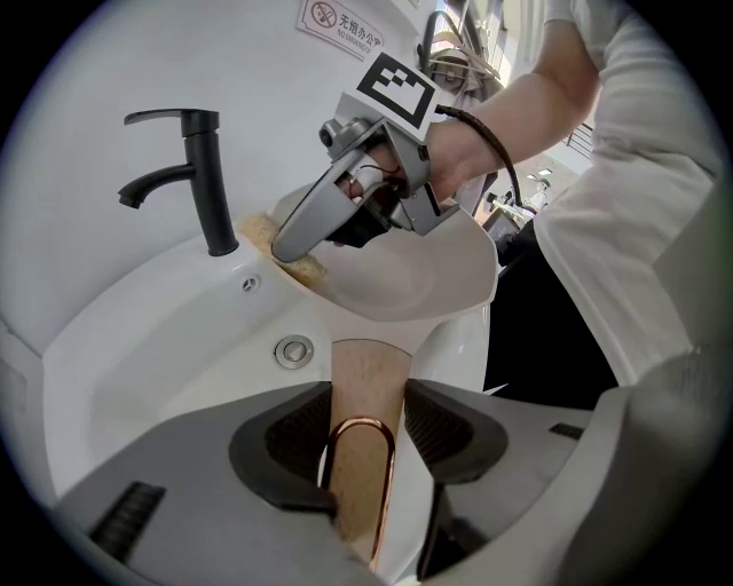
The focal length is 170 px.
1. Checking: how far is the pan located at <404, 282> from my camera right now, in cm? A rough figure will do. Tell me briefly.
Along the camera's viewing axis, the pan located at <404, 282> is 28 cm out.
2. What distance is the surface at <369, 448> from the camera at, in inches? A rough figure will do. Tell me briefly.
From where the picture was taken, the surface at <369, 448> is about 3 in away.
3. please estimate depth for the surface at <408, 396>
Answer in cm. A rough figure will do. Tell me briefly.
In camera coordinates, the surface at <408, 396> has a depth of 9 cm.
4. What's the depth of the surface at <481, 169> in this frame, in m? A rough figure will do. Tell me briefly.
The surface at <481, 169> is at a depth of 0.14 m.
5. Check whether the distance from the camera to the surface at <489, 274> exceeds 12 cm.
Yes.
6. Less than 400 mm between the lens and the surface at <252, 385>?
Yes.
